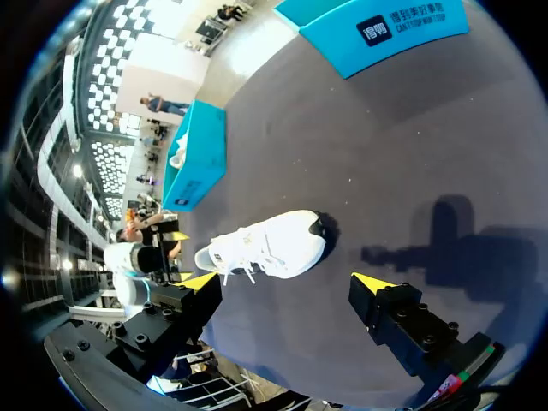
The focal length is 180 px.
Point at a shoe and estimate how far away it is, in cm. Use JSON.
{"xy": [282, 246], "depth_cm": 25.5}
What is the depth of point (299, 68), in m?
0.353
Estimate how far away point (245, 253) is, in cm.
28.0
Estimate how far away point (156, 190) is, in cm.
562.5
